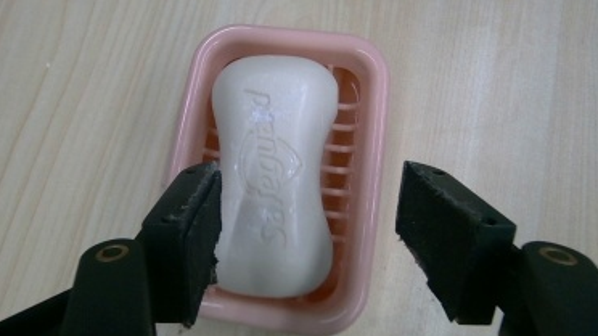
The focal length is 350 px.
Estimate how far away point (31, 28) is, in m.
0.195
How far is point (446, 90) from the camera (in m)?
0.171
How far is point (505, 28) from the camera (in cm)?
17.4
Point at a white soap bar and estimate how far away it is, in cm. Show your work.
Location: (272, 179)
Endpoints: (275, 57), (275, 298)
Size in the image = 298 - 57 = 241 px
True size ~ 8.8 cm
Distance = focal length * true size / size in the image = 350 * 8.8 / 241 = 12.8 cm
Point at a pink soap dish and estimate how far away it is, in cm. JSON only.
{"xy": [368, 118], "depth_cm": 13.9}
